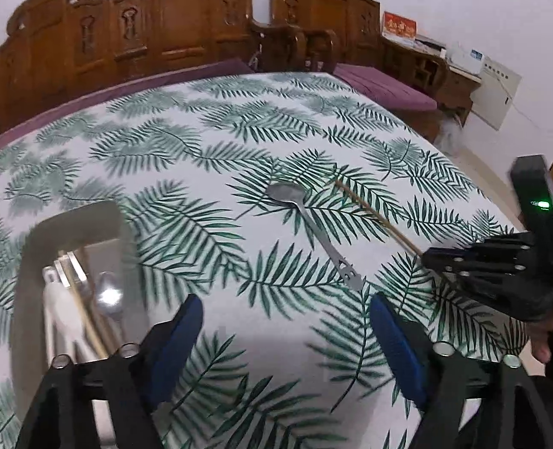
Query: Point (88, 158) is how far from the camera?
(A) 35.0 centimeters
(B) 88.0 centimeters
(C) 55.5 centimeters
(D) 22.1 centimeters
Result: A
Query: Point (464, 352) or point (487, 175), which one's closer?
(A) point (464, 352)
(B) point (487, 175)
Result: A
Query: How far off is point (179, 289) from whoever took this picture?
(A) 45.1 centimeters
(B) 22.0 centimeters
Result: B
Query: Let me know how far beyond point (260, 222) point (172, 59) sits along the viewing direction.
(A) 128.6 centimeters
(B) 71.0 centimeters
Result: B
